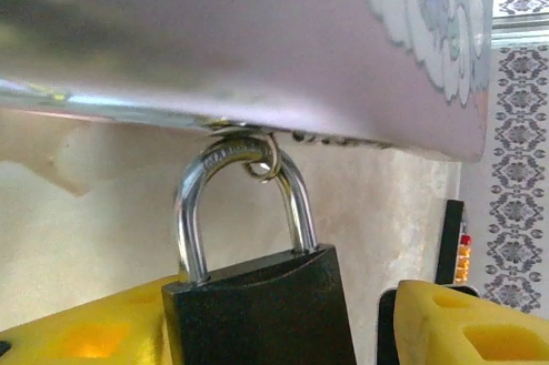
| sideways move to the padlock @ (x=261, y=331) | left by 0.006 metres |
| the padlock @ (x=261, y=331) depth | 0.071 metres |
